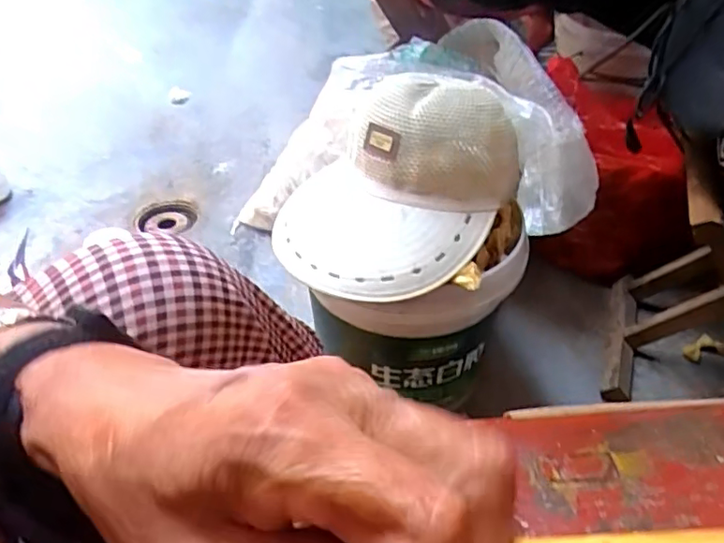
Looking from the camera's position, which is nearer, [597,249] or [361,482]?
[361,482]

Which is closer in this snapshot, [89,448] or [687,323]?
[89,448]

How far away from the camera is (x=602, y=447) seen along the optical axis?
0.256 meters

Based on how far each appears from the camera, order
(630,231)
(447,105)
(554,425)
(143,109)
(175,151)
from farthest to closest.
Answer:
(143,109) → (175,151) → (630,231) → (447,105) → (554,425)

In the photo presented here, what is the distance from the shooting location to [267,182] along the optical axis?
1.011 metres

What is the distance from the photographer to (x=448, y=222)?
22.37 inches

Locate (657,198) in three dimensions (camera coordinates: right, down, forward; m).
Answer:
(0.451, -0.112, 0.856)

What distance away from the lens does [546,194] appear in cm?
76.9

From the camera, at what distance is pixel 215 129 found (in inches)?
55.04

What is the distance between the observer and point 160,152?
1.361 metres

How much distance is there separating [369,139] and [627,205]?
1.641 feet

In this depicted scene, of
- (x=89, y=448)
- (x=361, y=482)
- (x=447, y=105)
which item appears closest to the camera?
(x=361, y=482)

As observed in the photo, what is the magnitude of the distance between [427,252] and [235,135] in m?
0.867

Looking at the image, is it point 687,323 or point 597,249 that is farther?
point 597,249

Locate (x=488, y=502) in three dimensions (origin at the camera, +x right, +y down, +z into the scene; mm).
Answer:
(29, 53, 131)

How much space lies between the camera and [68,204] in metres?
1.174

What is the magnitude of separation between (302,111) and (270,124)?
0.094m

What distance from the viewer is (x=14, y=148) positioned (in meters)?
1.514

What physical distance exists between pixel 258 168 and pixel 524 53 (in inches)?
22.09

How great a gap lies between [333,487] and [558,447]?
0.171 m

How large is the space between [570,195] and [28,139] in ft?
4.619

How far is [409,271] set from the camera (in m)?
0.546

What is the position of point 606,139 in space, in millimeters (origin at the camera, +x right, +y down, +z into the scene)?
(351, -190, 809)
